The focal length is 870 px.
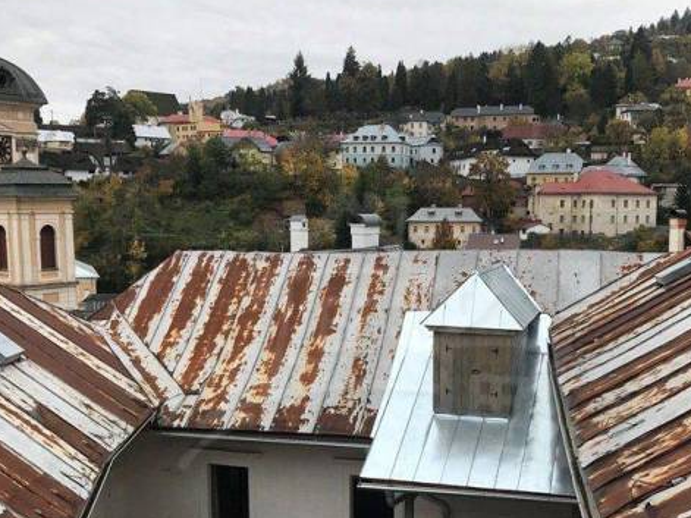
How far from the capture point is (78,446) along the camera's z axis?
1020 cm

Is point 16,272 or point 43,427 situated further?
point 16,272

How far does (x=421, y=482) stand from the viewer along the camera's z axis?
1001 cm

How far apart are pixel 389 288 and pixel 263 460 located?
3568 mm

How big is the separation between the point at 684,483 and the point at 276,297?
10.1m

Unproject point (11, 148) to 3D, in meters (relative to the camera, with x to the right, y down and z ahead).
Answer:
(-12.94, -4.20, 35.19)

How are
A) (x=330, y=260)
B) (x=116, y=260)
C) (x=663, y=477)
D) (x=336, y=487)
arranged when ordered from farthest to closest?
(x=116, y=260) → (x=330, y=260) → (x=336, y=487) → (x=663, y=477)

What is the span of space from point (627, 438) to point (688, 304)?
11.5 ft

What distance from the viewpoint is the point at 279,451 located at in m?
13.3

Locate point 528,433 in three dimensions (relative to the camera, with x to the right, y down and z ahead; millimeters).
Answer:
(2278, 2167, 10625)

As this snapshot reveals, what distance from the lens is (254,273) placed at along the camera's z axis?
51.2 ft

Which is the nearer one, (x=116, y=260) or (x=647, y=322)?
(x=647, y=322)

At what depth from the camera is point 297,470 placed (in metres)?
13.2

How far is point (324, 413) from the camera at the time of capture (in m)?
12.8

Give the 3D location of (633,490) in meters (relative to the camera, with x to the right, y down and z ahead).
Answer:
(2.05, 1.65, 6.02)

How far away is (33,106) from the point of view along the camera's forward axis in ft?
117

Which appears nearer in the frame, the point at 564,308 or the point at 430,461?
the point at 430,461

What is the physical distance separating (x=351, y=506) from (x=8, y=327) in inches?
219

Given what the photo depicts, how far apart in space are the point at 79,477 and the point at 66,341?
4.38m

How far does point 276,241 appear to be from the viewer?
227 feet

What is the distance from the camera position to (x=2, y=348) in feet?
36.2

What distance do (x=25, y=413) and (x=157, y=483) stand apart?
4282 mm

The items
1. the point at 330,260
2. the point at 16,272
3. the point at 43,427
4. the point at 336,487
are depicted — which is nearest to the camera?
the point at 43,427
